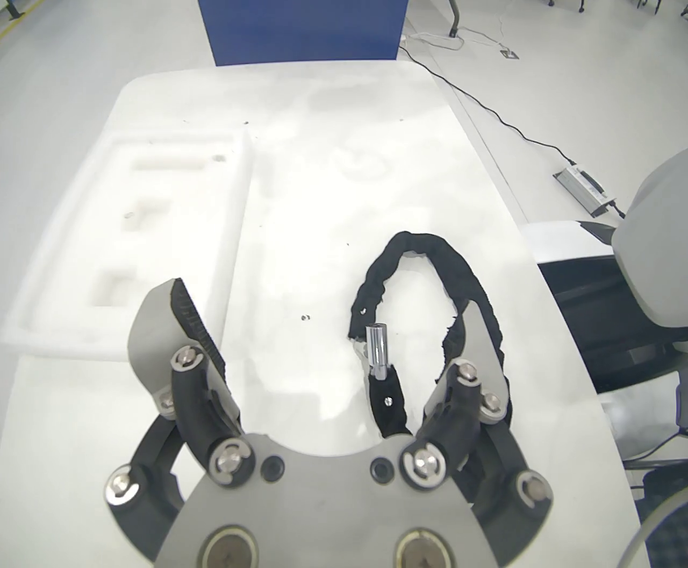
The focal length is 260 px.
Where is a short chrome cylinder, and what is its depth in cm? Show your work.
Location: (375, 343)
Endpoints: (375, 323), (380, 380)
Size in the image = √((380 - 375)² + (380 - 323)²) = 57 px
Physical size ≈ 5.0 cm
Depth = focal length × physical size / size in the image = 260 × 5.0 / 57 = 22.8 cm
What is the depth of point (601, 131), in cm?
146.1
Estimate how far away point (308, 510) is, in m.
0.052
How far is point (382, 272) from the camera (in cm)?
27.8
